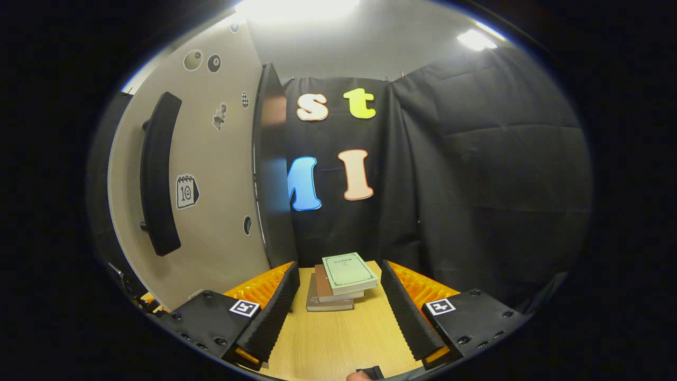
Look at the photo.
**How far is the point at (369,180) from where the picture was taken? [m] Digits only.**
0.841

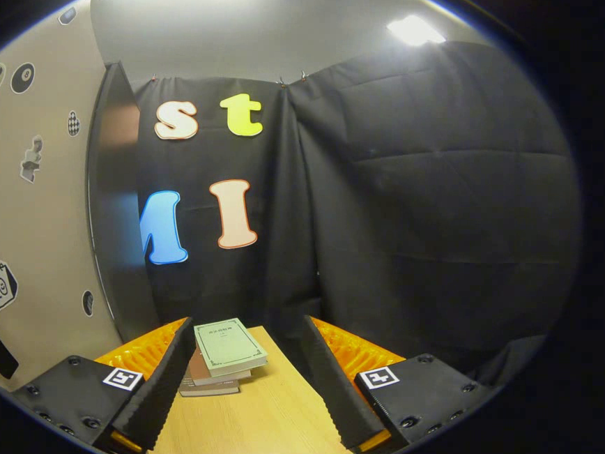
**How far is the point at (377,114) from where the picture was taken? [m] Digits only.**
0.626

